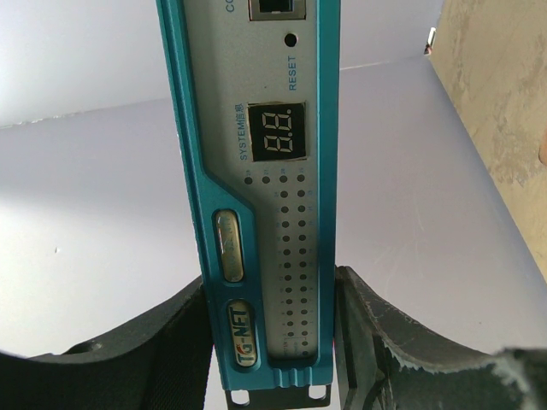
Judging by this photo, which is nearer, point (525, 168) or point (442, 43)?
point (525, 168)

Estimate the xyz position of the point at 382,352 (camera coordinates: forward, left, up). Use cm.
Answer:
(7.0, -2.1, -2.9)

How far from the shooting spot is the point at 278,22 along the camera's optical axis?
3.42 inches

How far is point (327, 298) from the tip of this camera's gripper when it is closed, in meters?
0.030

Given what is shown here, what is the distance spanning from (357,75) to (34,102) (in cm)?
61.1

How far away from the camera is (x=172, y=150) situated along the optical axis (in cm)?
67.3

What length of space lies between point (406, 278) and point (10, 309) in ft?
1.893

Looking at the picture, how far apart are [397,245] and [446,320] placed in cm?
12.0

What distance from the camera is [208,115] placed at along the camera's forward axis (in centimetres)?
9.7

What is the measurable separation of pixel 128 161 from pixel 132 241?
0.527 ft

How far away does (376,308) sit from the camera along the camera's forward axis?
9.6 centimetres

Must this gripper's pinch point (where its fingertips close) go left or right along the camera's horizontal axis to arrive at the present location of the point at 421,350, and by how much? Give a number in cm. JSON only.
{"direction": "right", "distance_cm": 2.4}

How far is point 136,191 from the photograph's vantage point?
2.102 feet

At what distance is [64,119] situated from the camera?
748 millimetres

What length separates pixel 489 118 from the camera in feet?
1.652

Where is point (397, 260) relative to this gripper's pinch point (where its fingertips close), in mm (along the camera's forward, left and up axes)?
(361, -173, -54)

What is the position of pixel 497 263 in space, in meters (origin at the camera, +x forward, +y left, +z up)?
(0.485, -0.311, -0.082)

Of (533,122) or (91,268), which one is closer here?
(533,122)

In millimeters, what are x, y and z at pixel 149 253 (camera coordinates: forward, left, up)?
(579, 190, -74)

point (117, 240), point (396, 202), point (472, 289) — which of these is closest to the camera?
point (472, 289)

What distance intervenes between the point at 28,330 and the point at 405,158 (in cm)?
62.4

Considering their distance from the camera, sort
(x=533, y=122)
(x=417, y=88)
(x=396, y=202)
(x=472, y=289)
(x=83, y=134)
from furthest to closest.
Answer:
(x=83, y=134) → (x=417, y=88) → (x=396, y=202) → (x=472, y=289) → (x=533, y=122)

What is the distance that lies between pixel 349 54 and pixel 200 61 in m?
0.658

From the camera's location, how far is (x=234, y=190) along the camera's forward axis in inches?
4.19

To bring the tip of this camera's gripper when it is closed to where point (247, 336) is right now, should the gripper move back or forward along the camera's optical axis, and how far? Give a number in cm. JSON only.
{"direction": "back", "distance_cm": 2.0}

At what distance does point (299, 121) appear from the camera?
0.319 ft

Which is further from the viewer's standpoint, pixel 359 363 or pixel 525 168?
pixel 525 168
